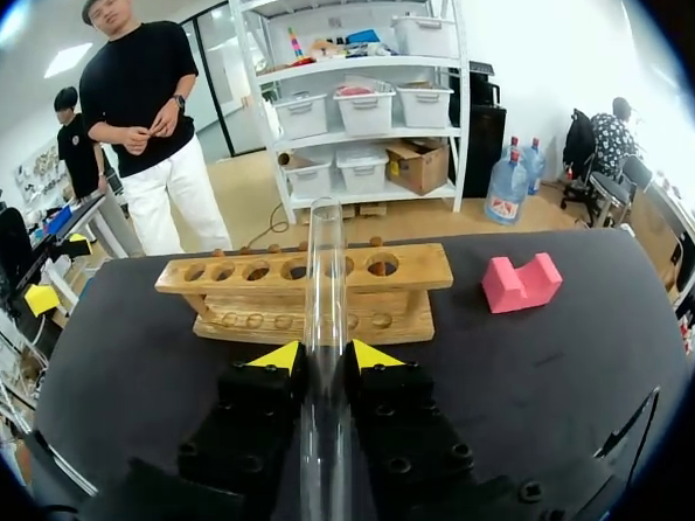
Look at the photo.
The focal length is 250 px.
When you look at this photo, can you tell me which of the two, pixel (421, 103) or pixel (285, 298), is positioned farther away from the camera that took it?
Seen from the camera, of pixel (421, 103) and pixel (285, 298) the further one is pixel (421, 103).
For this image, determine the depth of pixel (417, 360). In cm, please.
Pixel (417, 360) lies at roughly 19.3 cm from the camera.
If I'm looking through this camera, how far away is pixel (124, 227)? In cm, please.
Judging by eye, pixel (124, 227) is 152.4 cm from the camera.
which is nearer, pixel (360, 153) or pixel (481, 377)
Pixel (360, 153) and pixel (481, 377) differ in depth, and the closer of them is pixel (481, 377).
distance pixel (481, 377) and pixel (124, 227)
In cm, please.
A string stretched from pixel (481, 377) to pixel (124, 227) would measure 253.4 cm.
